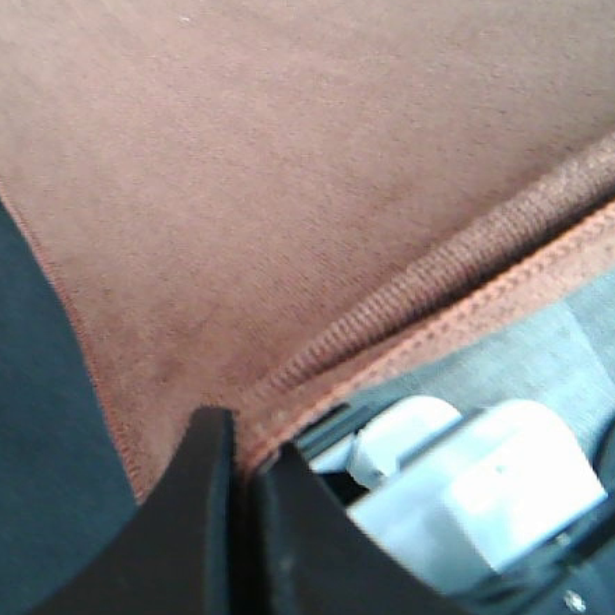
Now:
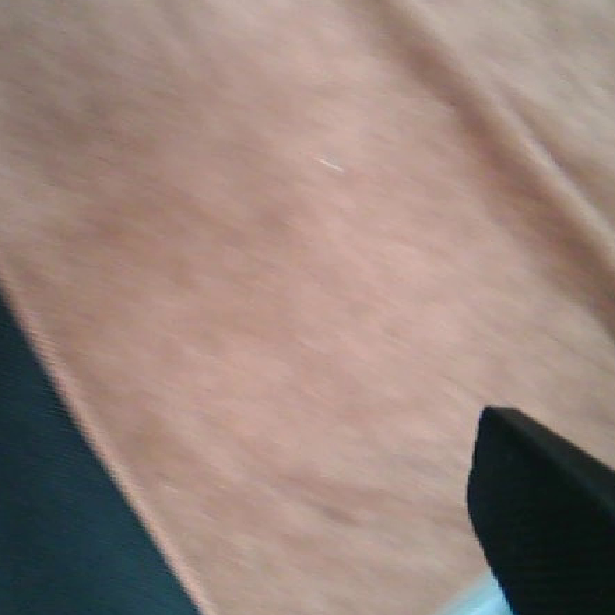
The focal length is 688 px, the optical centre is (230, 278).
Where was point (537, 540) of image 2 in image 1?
on the gripper
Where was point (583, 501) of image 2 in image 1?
on the gripper
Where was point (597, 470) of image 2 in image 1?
on the gripper
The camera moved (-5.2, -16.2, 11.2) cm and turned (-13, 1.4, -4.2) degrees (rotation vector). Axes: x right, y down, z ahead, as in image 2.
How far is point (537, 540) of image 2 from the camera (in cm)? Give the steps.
Same point in image 1: it moves with the camera, so can't triangulate
Depth by eye ≈ 10.0 cm
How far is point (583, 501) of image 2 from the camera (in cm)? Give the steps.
Same point in image 1: it moves with the camera, so can't triangulate
Depth by eye ≈ 8.9 cm
